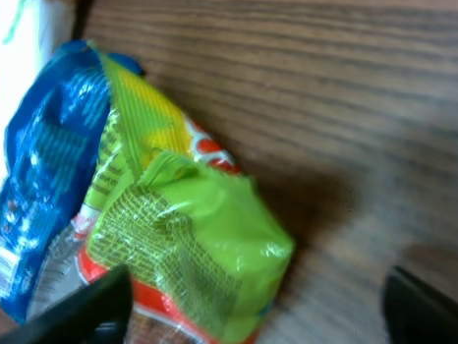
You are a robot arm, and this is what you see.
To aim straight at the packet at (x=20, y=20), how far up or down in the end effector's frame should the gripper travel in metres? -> Up by 0.072 meters.
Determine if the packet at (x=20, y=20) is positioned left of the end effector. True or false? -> True.
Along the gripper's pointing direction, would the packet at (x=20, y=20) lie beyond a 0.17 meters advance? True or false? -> False.
